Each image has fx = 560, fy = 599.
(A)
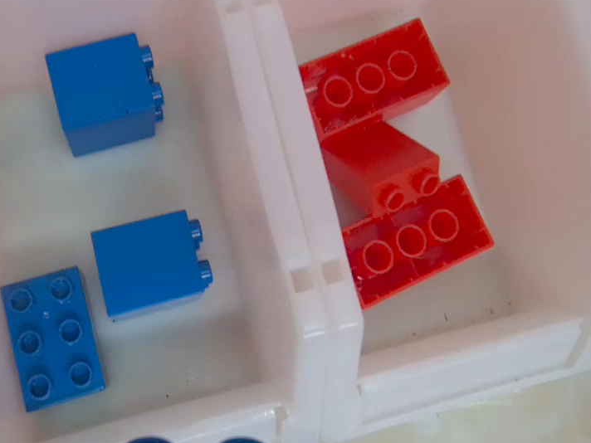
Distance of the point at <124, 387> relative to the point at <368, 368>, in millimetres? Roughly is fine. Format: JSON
{"answer_mm": 99}
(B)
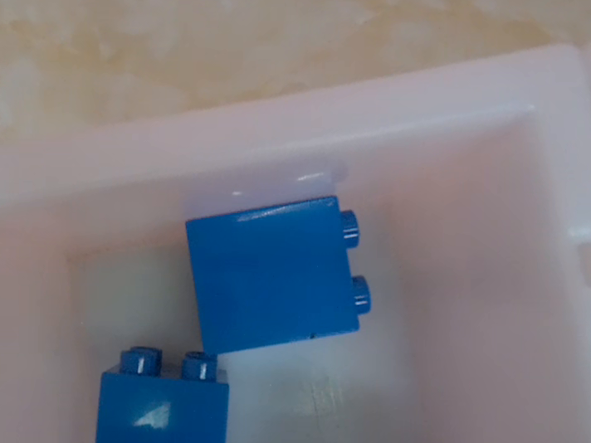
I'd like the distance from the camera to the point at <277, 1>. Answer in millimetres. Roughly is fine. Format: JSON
{"answer_mm": 180}
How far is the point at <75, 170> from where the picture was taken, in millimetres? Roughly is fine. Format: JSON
{"answer_mm": 89}
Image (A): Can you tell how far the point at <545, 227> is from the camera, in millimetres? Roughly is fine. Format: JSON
{"answer_mm": 243}
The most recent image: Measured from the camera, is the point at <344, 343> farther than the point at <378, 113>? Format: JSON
{"answer": true}
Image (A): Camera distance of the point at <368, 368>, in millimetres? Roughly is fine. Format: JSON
{"answer_mm": 211}
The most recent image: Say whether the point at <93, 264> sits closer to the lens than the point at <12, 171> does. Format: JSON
{"answer": false}
